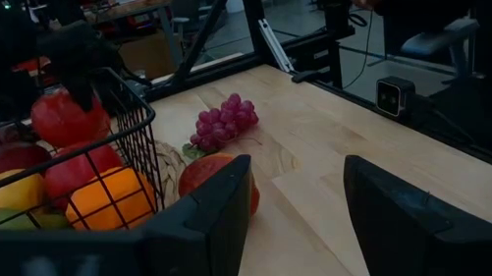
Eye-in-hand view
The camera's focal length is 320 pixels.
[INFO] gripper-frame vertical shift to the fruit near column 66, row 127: down 8.8 centimetres
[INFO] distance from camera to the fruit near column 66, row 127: 38.6 centimetres
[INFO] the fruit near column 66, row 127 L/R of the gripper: left
